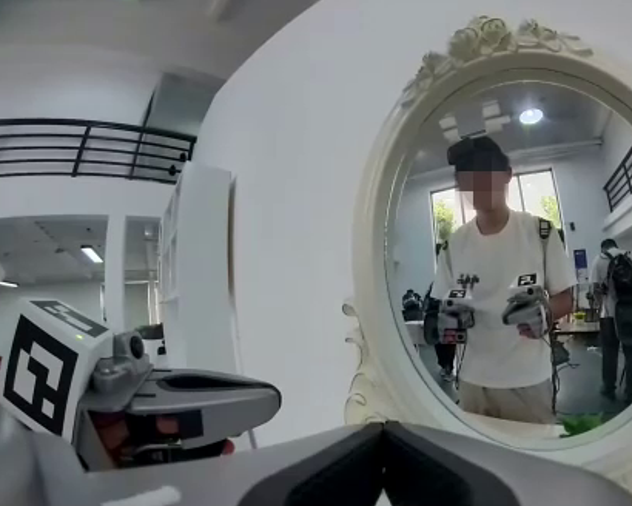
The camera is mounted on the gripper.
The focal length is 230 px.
depth at the point at column 507, row 440 - 17cm.
estimated depth of the point at column 586, row 400 - 12cm.
viewer distance to the point at column 597, row 259 - 15cm.
straight-line distance the point at column 292, row 238 to the point at column 475, row 273 - 49cm.
more distant: the point at column 292, row 238 or the point at column 199, row 221 - The point at column 199, row 221.
dist the point at column 319, row 111 to the point at column 597, row 259 - 68cm.
the point at column 475, row 273 distance from viewpoint - 28cm.
the point at column 319, row 111 z distance from camera - 61cm.
